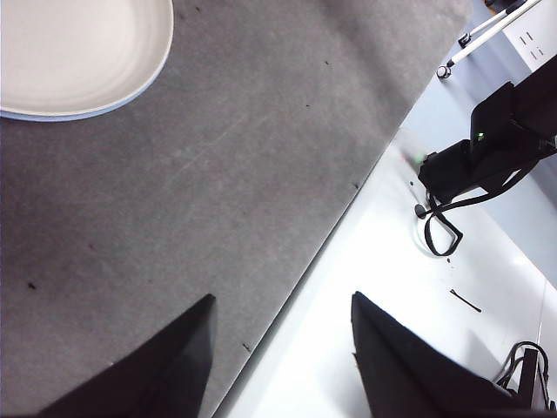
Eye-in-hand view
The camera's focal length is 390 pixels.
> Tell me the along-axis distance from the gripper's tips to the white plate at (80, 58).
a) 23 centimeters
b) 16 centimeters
a
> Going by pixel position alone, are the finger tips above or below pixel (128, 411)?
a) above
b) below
a
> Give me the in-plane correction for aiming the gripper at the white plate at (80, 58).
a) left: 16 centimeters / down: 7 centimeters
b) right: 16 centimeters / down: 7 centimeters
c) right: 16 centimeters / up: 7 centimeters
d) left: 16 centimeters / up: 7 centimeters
d
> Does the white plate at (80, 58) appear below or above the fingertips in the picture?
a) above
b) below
a
